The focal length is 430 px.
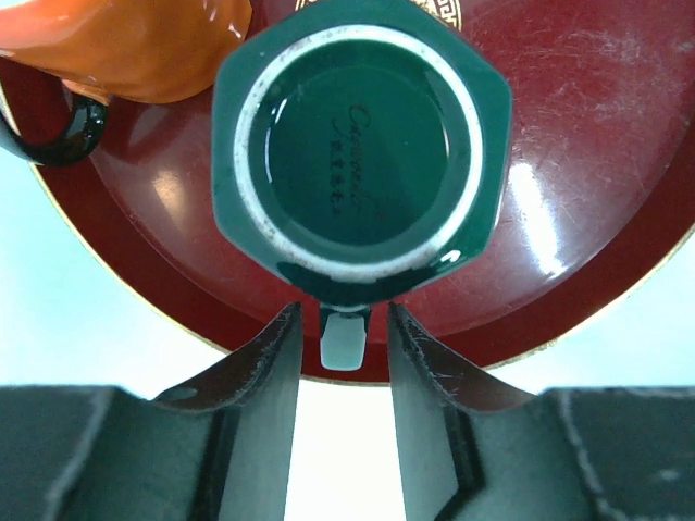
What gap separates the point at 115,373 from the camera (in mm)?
218

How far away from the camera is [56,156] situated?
0.163 m

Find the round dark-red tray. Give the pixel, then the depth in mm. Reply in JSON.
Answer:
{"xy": [593, 216], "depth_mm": 185}

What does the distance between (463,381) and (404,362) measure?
0.028m

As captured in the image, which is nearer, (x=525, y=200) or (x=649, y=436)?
(x=649, y=436)

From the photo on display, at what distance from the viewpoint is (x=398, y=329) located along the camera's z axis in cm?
12.0

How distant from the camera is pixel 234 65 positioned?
9.8 cm

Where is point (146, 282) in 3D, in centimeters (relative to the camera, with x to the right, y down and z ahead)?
(-8.9, 0.9, 18.7)

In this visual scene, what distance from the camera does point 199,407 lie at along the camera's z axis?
2.56 inches

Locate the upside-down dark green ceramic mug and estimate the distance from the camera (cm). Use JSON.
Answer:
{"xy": [363, 163], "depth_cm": 10.4}

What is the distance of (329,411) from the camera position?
216mm

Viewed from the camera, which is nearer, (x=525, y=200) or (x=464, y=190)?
(x=464, y=190)

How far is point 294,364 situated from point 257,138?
0.209 feet

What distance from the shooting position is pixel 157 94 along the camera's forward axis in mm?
164

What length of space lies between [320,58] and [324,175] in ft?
0.087

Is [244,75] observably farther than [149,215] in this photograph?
No

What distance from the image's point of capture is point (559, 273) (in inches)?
7.52

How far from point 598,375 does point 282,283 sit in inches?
6.29

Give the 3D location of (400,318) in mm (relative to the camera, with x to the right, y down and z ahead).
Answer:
(16, 17, 128)
